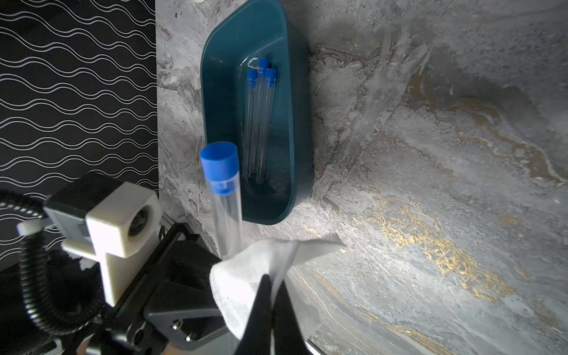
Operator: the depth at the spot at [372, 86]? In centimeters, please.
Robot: Maybe 21.2 centimeters.
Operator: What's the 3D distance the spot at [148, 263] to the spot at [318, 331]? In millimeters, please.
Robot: Estimated: 254 millimeters.
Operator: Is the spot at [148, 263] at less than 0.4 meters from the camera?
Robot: yes
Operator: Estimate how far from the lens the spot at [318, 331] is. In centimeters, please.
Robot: The camera is 28.7 centimeters from the spot at [318, 331].
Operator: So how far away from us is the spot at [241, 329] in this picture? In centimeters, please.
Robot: I'd say 10.4 centimeters.
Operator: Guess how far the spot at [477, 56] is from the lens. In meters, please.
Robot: It's about 0.160 meters away.
